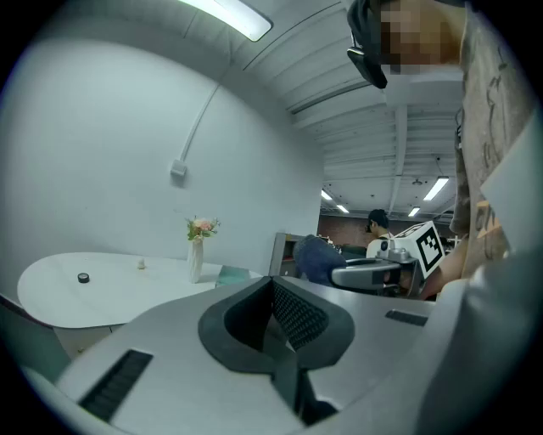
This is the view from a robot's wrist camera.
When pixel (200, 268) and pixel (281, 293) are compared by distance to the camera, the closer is pixel (281, 293).
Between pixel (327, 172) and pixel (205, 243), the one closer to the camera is pixel (205, 243).
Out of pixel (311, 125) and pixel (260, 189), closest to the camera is pixel (260, 189).
